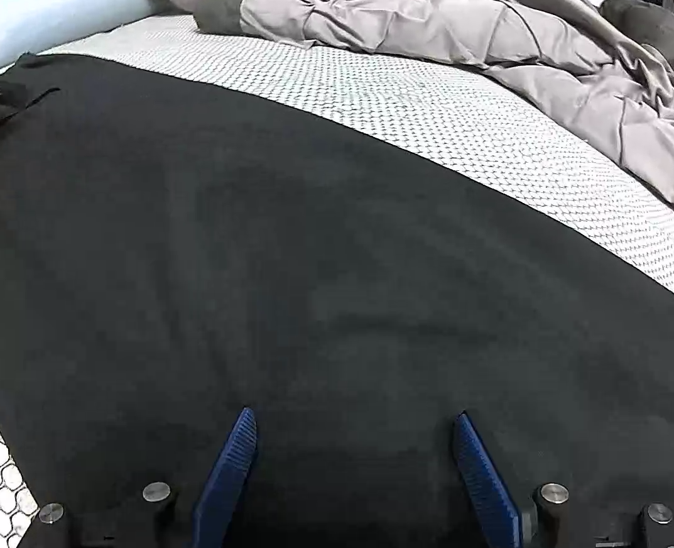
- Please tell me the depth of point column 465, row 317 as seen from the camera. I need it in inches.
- 6.6 inches.
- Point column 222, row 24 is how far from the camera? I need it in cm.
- 50.2 centimeters.
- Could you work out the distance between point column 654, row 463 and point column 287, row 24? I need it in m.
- 0.639 meters.
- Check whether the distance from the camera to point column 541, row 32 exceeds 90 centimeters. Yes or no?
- No.
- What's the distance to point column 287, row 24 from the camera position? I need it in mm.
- 496 millimeters.
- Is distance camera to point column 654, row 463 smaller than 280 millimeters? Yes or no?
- Yes.
